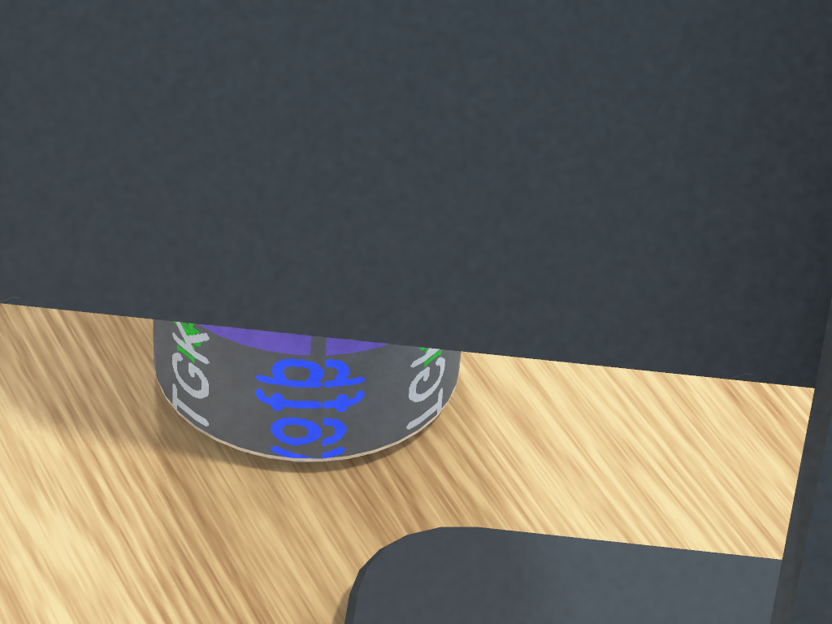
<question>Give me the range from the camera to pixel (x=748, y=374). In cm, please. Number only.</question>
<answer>46</answer>
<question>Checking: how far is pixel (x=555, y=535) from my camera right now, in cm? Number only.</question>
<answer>62</answer>
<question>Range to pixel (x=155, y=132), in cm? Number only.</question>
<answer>44</answer>
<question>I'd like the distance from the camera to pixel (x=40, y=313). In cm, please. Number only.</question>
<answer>68</answer>
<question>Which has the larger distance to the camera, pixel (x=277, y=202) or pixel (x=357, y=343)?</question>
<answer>pixel (x=357, y=343)</answer>
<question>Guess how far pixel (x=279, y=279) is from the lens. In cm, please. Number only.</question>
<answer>46</answer>
